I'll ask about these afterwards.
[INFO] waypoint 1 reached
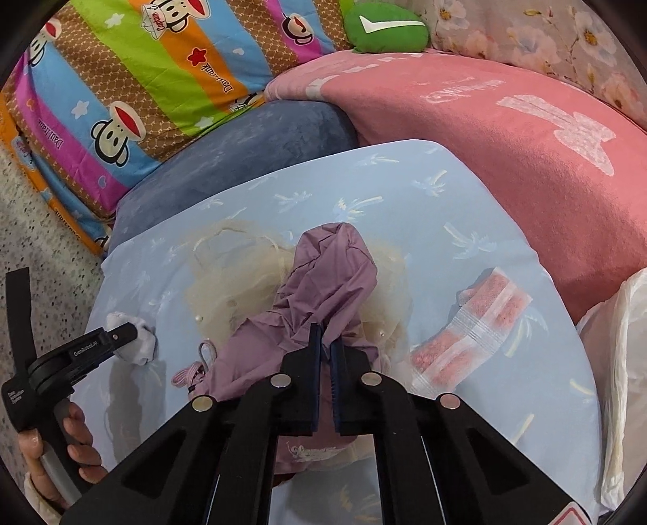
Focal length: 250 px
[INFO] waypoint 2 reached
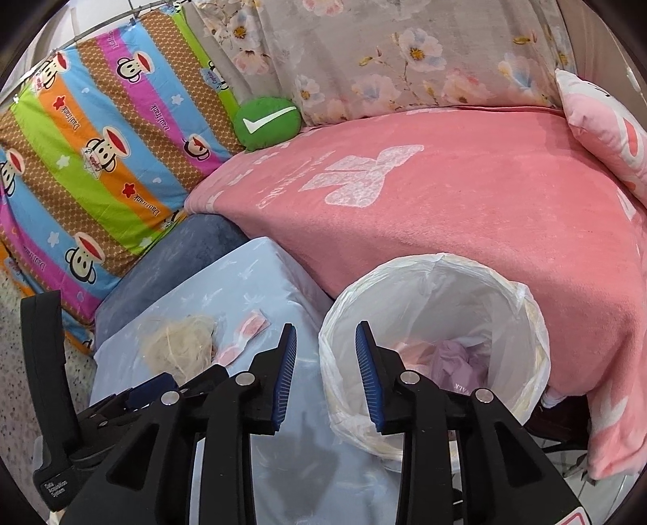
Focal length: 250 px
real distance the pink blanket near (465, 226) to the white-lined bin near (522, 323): 14.4 cm.
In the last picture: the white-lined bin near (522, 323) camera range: 20.8 cm.
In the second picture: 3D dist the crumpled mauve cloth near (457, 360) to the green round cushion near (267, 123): 125.0 cm.
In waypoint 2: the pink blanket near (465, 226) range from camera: 28.7 cm.
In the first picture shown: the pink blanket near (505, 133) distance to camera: 22.3 cm.
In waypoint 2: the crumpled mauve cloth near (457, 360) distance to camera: 31.5 cm.
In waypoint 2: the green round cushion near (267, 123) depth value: 107.2 cm.
